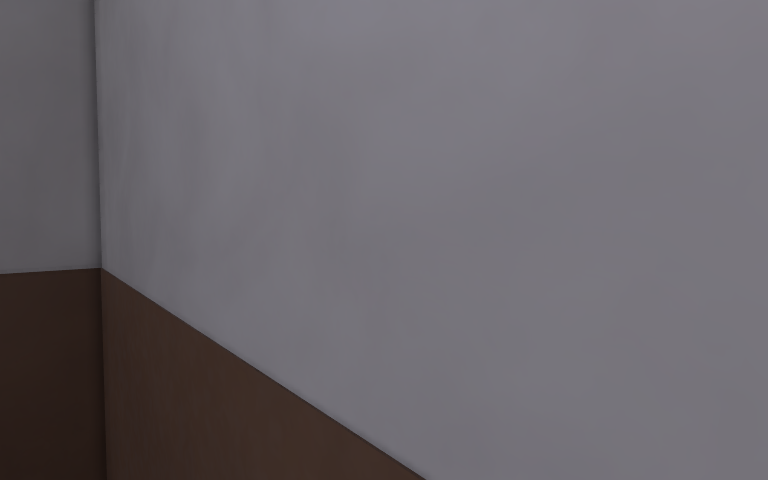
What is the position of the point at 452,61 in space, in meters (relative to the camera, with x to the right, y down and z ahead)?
(0.050, -0.129, 0.434)

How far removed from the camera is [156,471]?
1.198 metres

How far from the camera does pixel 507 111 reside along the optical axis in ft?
1.287

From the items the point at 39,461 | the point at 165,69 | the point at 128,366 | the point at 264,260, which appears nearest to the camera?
the point at 264,260

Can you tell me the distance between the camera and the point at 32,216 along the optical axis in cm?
152.0

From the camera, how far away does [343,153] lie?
22.22 inches

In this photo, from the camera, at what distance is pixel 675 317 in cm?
30.4

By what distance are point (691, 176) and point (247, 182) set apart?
0.569 metres

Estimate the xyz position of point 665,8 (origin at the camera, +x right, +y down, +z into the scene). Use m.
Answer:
(0.142, -0.117, 0.302)

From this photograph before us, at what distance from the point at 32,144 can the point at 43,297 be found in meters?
0.391

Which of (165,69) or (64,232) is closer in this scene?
(165,69)

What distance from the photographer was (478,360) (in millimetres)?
425

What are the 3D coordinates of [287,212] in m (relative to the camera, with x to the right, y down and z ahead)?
(-0.108, -0.031, 0.668)

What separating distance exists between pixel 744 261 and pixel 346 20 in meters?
0.400

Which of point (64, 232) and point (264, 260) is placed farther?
point (64, 232)

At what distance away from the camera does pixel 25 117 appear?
4.899ft

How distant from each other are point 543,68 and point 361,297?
0.880ft

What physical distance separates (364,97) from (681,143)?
0.972 ft

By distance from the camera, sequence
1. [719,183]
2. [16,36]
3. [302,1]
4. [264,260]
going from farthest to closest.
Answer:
[16,36] > [264,260] > [302,1] > [719,183]

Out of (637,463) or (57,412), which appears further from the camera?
(57,412)

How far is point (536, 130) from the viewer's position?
1.224 ft

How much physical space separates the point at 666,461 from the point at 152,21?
1102 millimetres

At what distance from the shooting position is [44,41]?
1503 millimetres
